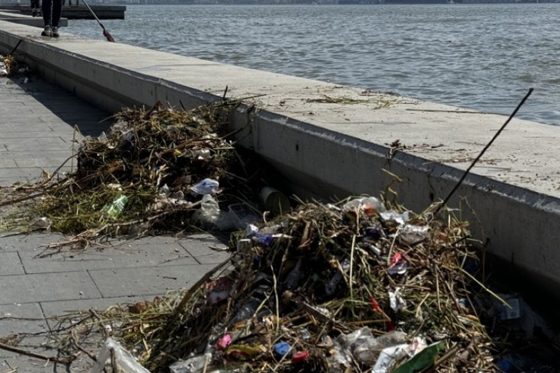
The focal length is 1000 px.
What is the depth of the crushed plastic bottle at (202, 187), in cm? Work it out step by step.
Endpoints: (189, 189), (219, 184)
Real size ≈ 15.4 cm
Apparent size = √((219 - 189)² + (189 - 184)²) = 30 px
Distance = focal length × real size / apparent size = 1000 × 15.4 / 30 = 513.3 cm
